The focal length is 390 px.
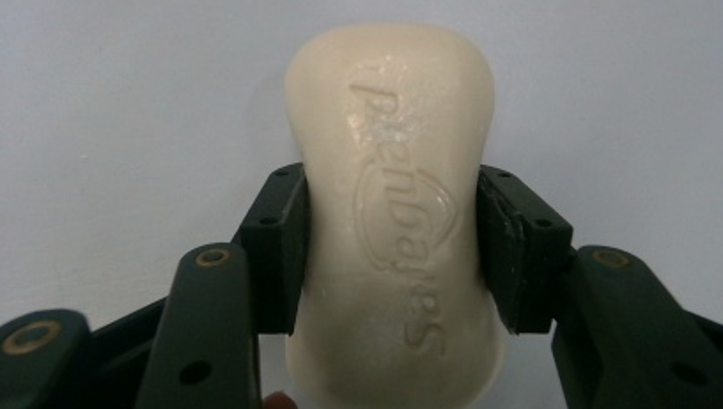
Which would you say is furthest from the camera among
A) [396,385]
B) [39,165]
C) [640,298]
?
[39,165]

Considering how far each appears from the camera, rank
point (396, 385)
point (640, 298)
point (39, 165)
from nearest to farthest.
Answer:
point (640, 298) < point (396, 385) < point (39, 165)

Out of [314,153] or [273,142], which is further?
[273,142]

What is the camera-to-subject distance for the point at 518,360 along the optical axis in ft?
0.373

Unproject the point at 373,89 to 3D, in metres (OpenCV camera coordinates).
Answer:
(0.002, -0.024, 0.081)

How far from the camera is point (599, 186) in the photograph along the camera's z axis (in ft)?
0.372

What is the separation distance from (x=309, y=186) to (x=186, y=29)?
0.061 m

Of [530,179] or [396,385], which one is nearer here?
[396,385]

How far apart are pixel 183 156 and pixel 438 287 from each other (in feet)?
0.253

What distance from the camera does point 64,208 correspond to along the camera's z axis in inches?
4.13

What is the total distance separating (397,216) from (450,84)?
0.031m

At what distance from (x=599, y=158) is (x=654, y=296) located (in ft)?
0.210

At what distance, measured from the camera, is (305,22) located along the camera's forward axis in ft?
0.360

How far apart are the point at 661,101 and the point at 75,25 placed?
17.2 centimetres

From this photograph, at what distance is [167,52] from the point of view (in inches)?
4.23

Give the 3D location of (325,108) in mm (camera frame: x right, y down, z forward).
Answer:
(-8, -21, 84)

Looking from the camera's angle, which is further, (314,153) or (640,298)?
(314,153)

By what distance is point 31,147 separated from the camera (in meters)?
0.105

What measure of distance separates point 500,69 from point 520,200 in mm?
50

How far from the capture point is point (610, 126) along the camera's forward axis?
113 millimetres

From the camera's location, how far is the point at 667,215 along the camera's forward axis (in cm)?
11.4

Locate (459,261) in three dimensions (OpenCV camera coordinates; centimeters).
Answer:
(2.1, 1.2, 8.4)

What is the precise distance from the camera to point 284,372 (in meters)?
0.108
